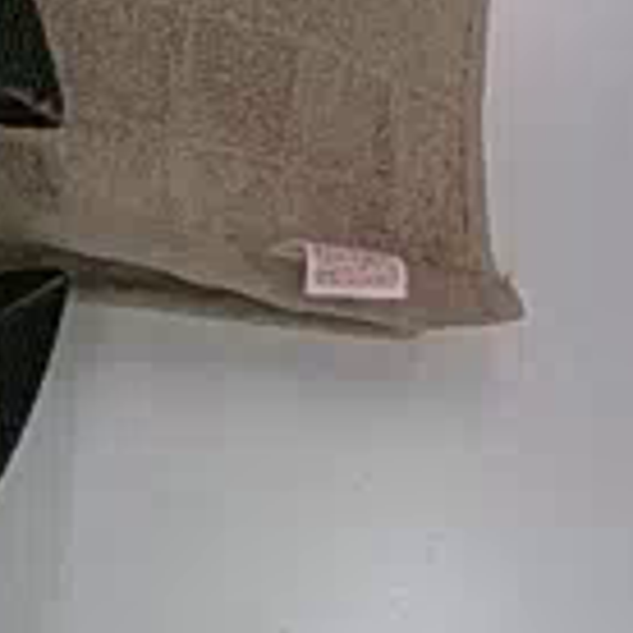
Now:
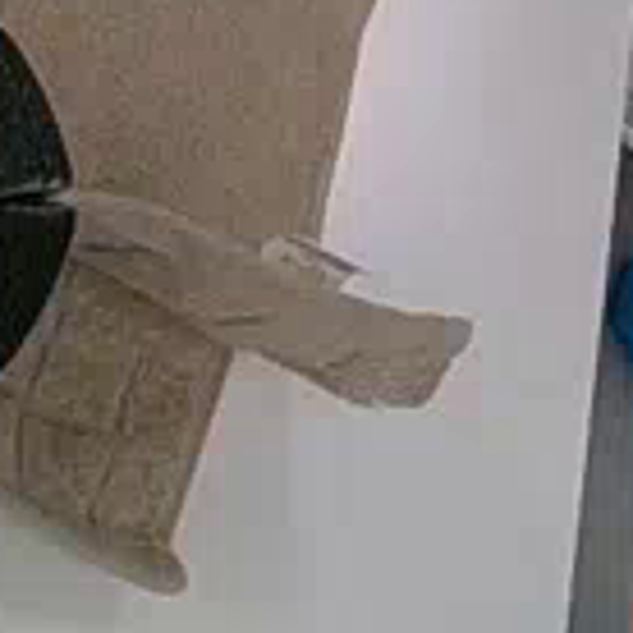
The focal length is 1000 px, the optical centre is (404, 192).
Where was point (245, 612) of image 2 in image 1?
[445, 386]
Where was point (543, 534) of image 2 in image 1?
out of view
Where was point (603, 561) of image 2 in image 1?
out of view
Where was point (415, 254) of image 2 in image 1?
out of view
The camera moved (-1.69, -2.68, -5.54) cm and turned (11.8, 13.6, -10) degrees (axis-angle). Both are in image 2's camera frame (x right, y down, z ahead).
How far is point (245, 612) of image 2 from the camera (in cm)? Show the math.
Match in image 1: (445, 386)
Lens distortion: small
Corrected for the turn = (445, 386) rotated by (-11.8, -13.6, 10) degrees = (143, 602)
Parallax in x = 143 - 245 = -102 px
Pixels from centre = 143 - 404 = -261 px
Depth = (focal length · move right - pixels from centre · move ahead) / parallax = (1000 · (-1.69) - (-261) · (-5.54)) / (-102) = (-1690 - 1445.94) / (-102) = -3135.94 / (-102) = 30.7 cm
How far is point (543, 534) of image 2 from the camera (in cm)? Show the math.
Match in image 1: out of view, so can't triangulate
Estimated depth ≈ 43.8 cm
